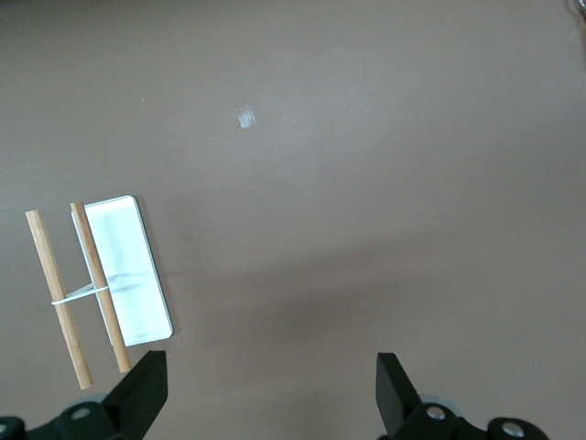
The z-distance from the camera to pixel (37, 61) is 0.537 m.
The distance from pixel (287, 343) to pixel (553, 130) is 0.522 m.
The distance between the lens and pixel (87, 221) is 0.467 m.
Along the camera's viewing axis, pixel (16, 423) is 0.098 m out.
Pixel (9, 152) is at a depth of 0.558 m.
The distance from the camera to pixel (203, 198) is 0.555 m.
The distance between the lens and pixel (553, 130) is 0.522 m.
